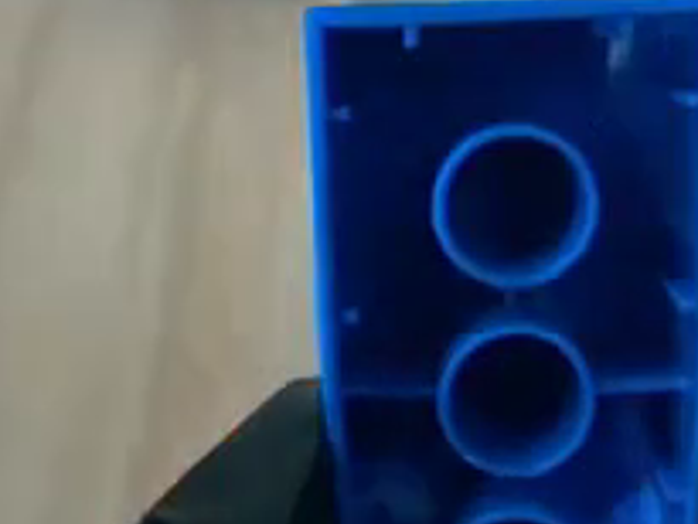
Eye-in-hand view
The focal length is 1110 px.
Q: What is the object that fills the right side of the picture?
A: A blue plastic toy brick
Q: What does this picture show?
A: A close-up of the hollow underside of a blue plastic toy brick, with a dark object at the bottom edge and a pale, wood-like surface behind.
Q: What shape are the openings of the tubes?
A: The tube openings are round.
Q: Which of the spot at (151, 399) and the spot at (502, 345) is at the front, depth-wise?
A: spot at (502, 345)
